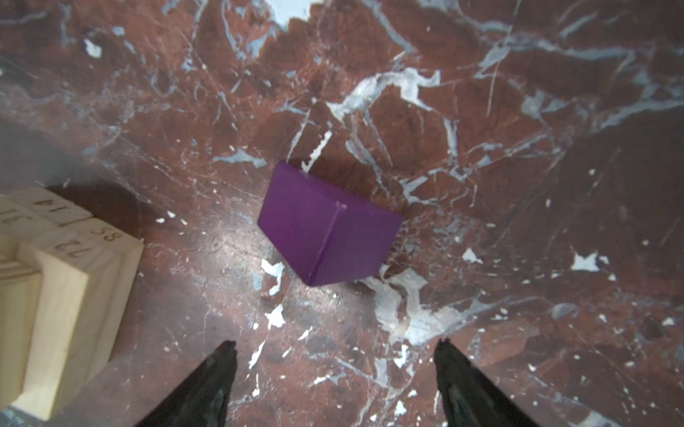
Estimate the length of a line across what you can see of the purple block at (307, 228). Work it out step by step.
True span ≈ 5.6 cm
Endpoints: (262, 207), (381, 262)
Span in the image = √((381 - 262)² + (262 - 207)²) = 131 px
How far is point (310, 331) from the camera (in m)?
0.120
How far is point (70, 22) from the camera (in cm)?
9.1
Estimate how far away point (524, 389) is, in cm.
12.4
